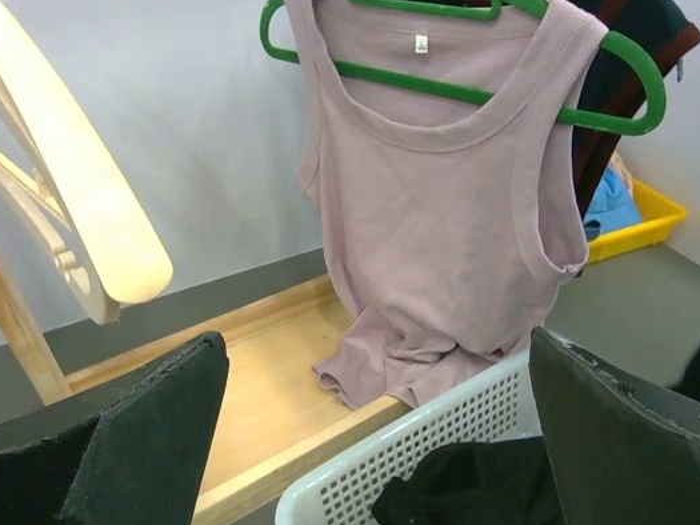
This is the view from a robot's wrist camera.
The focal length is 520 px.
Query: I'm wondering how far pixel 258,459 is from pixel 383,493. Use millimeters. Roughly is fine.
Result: The Euclidean distance from pixel 383,493 to pixel 258,459 measures 160 mm.
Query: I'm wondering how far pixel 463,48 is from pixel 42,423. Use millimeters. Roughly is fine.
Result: The Euclidean distance from pixel 42,423 to pixel 463,48 measures 421 mm.
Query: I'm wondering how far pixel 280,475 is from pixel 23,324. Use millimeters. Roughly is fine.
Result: The Euclidean distance from pixel 23,324 to pixel 280,475 measures 273 mm.
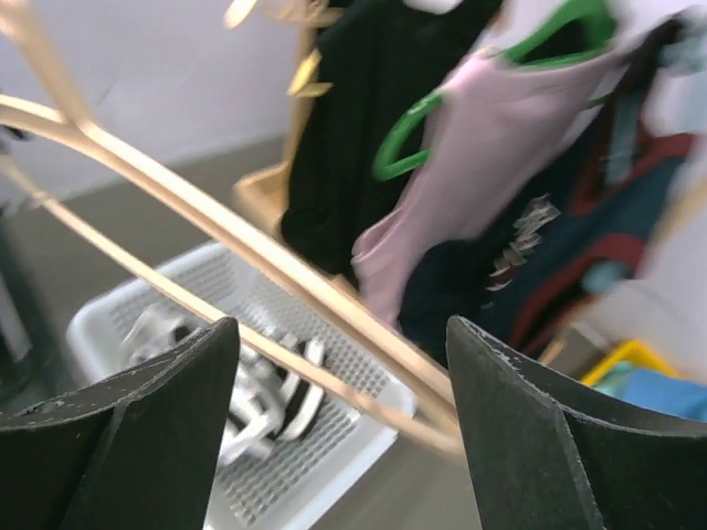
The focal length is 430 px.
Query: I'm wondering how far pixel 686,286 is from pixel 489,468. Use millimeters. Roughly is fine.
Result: The Euclidean distance from pixel 489,468 to pixel 686,286 measures 679 mm.
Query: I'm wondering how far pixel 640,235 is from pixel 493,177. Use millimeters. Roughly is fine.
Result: The Euclidean distance from pixel 493,177 to pixel 640,235 measures 233 mm.
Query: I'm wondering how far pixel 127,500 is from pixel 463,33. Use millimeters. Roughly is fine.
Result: The Euclidean distance from pixel 463,33 to pixel 127,500 measures 417 mm.
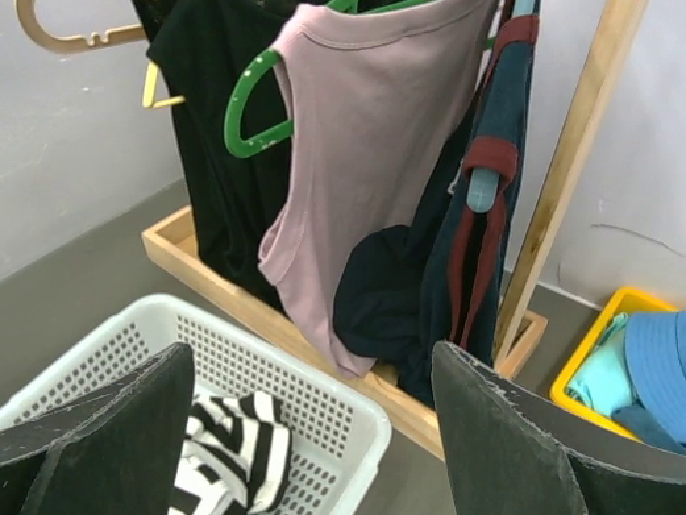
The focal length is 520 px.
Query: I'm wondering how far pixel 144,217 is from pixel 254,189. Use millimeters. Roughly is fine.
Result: The Euclidean distance from pixel 254,189 to pixel 144,217 measures 478 mm.
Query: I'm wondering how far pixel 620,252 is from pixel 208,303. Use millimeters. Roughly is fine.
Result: The Euclidean distance from pixel 208,303 to pixel 620,252 measures 586 mm.
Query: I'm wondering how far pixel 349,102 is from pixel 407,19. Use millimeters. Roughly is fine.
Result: The Euclidean distance from pixel 407,19 to pixel 349,102 measures 82 mm.
